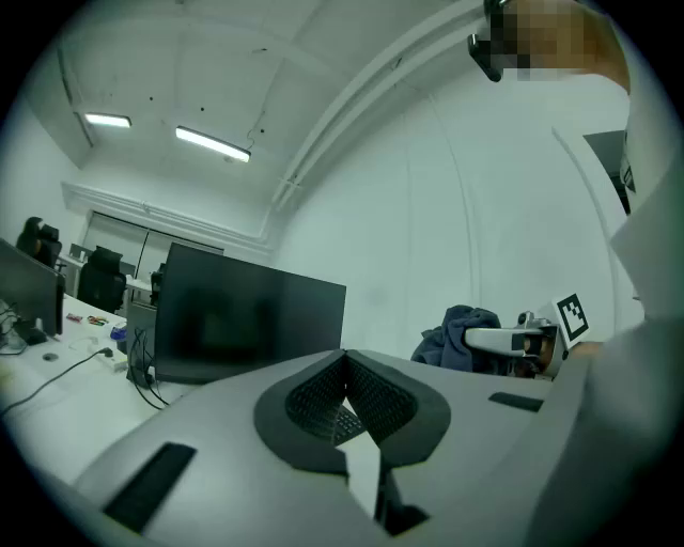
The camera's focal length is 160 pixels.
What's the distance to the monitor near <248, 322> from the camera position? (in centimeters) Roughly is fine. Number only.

41

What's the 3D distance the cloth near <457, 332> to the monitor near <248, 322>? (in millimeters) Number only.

478

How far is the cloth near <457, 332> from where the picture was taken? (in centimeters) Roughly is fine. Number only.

16

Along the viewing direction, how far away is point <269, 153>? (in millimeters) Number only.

2228

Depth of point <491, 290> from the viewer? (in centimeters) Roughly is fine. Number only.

43

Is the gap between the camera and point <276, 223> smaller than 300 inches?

yes

